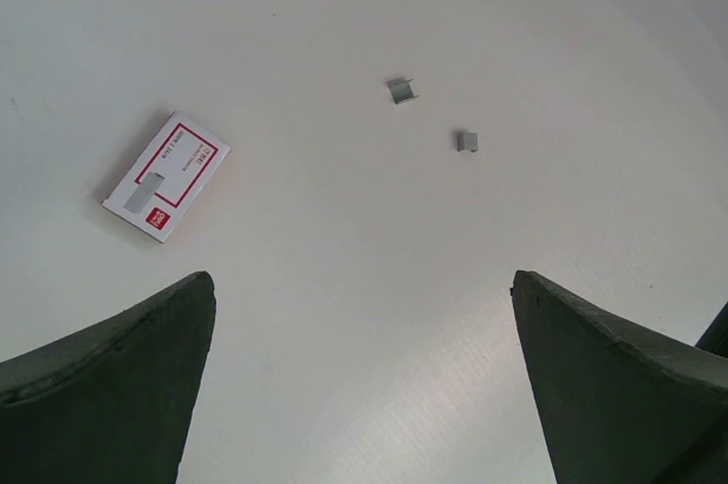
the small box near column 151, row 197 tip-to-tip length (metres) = 0.068
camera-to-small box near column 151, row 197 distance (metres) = 0.285
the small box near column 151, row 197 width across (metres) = 0.037
